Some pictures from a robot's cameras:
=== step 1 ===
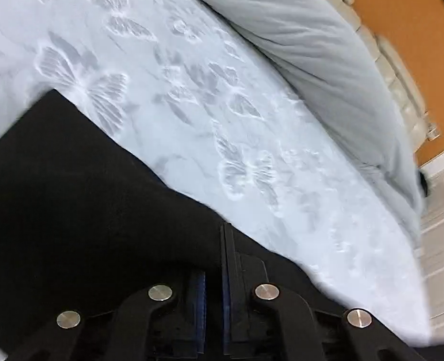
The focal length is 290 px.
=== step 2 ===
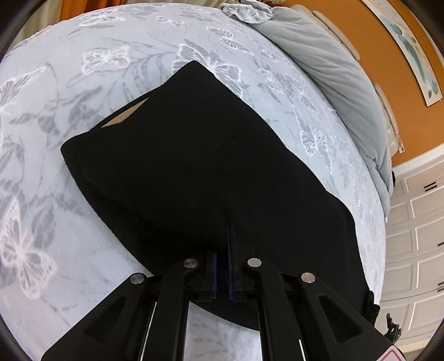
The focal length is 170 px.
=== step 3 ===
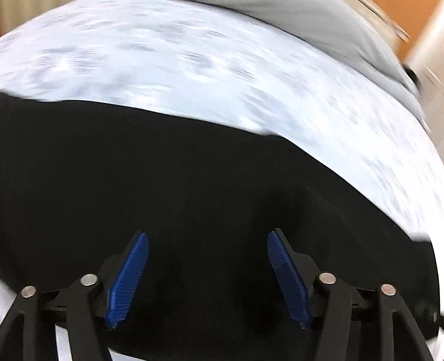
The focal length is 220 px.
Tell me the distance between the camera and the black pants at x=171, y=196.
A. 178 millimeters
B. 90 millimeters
A

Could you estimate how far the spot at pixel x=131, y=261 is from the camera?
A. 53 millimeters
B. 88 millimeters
B

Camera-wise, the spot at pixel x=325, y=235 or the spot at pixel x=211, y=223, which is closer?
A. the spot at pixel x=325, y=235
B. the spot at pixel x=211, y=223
B

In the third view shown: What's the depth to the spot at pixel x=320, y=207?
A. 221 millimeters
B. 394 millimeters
A

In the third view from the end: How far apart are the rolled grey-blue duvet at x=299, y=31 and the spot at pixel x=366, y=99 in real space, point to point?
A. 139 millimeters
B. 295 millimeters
B

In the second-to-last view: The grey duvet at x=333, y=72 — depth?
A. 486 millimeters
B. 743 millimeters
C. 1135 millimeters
A

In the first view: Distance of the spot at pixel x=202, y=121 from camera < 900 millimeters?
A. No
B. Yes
B

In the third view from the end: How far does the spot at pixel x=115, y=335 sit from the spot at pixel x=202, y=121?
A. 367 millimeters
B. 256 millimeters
A

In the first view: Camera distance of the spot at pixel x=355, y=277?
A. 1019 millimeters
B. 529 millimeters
B

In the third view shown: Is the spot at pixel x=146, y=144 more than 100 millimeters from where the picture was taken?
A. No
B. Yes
B

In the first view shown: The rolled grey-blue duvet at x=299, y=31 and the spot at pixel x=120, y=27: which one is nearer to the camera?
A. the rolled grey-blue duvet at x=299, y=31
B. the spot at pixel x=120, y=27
B

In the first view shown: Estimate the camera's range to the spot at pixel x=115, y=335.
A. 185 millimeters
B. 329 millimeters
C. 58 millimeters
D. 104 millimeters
C

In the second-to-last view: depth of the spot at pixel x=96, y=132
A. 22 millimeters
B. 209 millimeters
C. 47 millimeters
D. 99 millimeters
D

